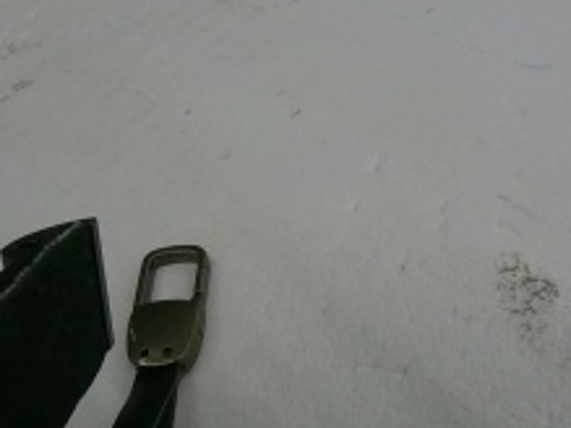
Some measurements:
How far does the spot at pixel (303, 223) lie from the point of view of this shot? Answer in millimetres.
189 millimetres
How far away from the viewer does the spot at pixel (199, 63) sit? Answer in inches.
9.8 inches
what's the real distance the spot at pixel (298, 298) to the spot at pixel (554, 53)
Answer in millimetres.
150 millimetres
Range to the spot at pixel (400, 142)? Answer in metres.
0.206 metres
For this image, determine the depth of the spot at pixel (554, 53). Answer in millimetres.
226 millimetres
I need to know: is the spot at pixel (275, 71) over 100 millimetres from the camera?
Yes
